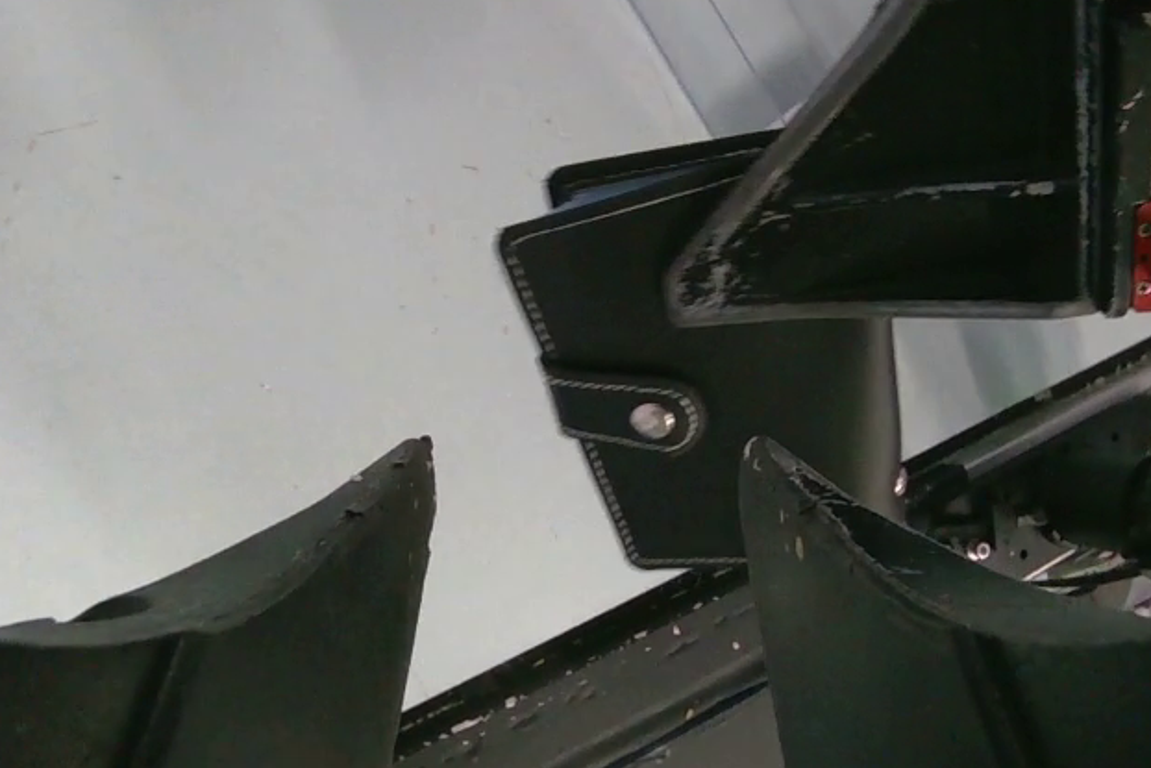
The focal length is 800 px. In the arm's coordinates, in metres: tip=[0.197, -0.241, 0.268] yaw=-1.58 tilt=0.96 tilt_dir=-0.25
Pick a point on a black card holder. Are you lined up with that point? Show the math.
Black card holder: pixel (670, 393)
Going straight down, the gripper lands at: (420, 420)
Gap right in the image ~ 0.030 m
Gap up in the image ~ 0.012 m
Image right, in the arm's axes = (cos(yaw), sin(yaw)) = (cos(-1.58), sin(-1.58)) = (-0.009, -1.000)
Image up, in the arm's axes = (-sin(yaw), cos(yaw)) = (1.000, -0.009)
Move = gap right * image right + gap up * image up = 0.030 * (-0.009, -1.000) + 0.012 * (1.000, -0.009) = (0.012, -0.030) m
Goal = tip + move = (0.197, -0.241) + (0.012, -0.030) = (0.209, -0.271) m
Length of the move = sqrt(0.012**2 + (-0.030)**2) = 0.032 m
Lined up (within 0.02 m)? 0.032 >= 0.02, so no
